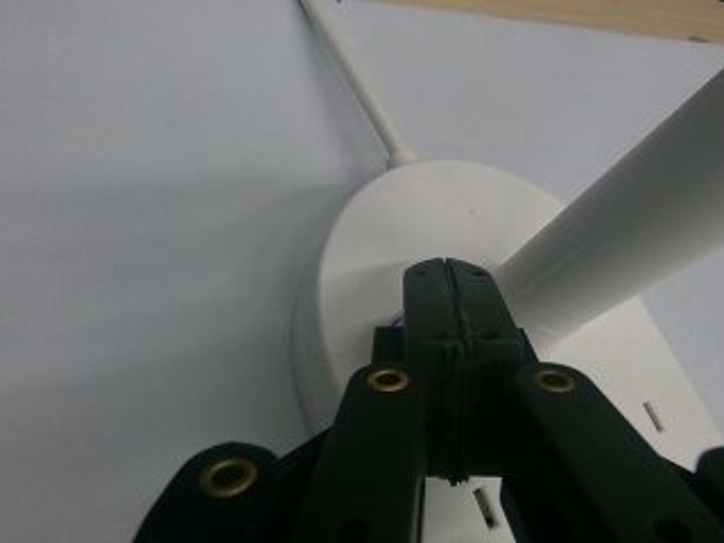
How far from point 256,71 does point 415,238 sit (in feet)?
0.314

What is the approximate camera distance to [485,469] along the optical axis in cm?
7.7

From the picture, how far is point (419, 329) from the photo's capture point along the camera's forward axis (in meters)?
0.079

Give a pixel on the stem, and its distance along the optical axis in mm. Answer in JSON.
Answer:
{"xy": [688, 179], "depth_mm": 69}

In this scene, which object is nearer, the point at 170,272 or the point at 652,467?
the point at 652,467

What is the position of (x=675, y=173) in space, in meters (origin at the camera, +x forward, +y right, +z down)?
(0.070, 0.047, -0.015)

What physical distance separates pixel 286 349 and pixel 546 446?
8.6cm

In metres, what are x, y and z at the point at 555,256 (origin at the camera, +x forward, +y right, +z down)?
(0.094, 0.038, -0.003)

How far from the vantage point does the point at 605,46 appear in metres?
0.272

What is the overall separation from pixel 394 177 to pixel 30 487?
0.107 m

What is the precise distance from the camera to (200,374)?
0.124 metres

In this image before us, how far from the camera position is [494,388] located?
0.075 m

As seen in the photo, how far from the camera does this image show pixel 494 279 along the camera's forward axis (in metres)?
0.098

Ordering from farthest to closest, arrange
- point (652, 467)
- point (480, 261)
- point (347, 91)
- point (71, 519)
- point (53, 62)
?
point (347, 91) → point (53, 62) → point (480, 261) → point (71, 519) → point (652, 467)

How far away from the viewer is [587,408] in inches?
2.49

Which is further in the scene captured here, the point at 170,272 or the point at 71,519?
the point at 170,272

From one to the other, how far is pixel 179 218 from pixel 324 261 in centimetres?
5.2

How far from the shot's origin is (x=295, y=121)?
17.1 centimetres
